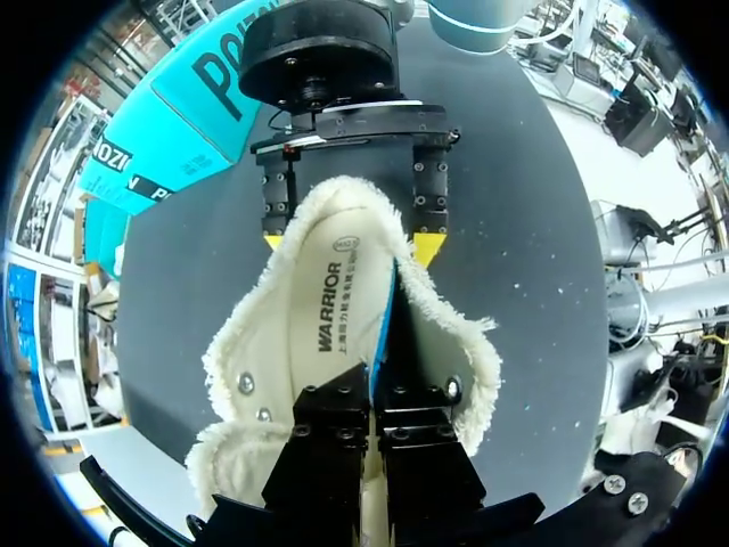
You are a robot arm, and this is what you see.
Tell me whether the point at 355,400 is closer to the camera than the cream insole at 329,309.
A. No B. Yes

B.

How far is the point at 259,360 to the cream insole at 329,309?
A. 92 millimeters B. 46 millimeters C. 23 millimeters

B.

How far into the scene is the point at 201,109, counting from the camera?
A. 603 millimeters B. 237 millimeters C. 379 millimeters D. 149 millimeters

D.

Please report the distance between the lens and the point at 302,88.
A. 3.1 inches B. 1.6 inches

A.

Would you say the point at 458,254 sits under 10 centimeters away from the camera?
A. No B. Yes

A.

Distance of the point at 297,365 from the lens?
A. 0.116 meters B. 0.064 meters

A.

